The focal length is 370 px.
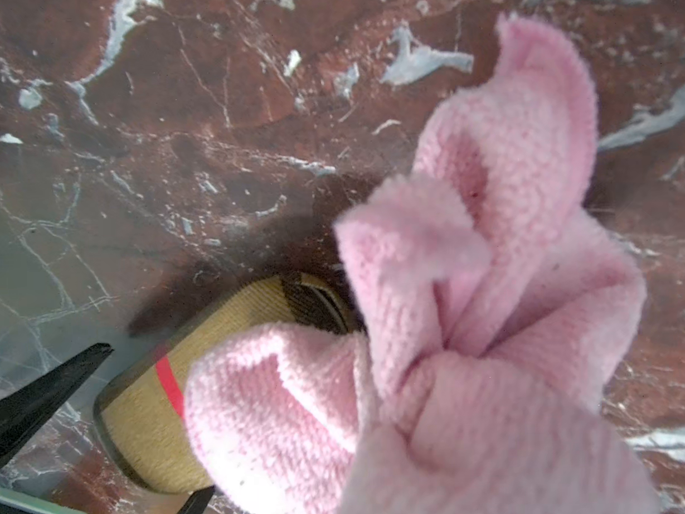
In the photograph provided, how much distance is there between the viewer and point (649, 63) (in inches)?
2.98

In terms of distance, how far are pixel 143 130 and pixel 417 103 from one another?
10.6 centimetres

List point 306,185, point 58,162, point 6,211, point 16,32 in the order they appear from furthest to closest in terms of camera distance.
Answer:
point 6,211 → point 58,162 → point 16,32 → point 306,185

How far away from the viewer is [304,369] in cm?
10.6

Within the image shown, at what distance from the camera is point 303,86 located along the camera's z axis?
117 mm

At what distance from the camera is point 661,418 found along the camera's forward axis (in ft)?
0.387

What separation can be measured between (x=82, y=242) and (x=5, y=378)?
17.7 centimetres

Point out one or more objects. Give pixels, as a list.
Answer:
- cloth (462, 360)

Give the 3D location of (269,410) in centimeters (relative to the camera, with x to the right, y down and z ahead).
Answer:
(-1.8, 3.8, 11.1)

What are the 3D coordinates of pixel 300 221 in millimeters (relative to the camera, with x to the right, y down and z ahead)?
(-14, -13, 142)

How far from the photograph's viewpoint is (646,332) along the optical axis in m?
0.106

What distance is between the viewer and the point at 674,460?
0.407ft

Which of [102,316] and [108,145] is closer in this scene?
[108,145]

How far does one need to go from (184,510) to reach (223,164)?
0.500 ft

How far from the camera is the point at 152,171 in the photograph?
16.1cm

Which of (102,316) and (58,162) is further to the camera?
(102,316)

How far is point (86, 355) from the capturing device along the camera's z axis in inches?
8.31
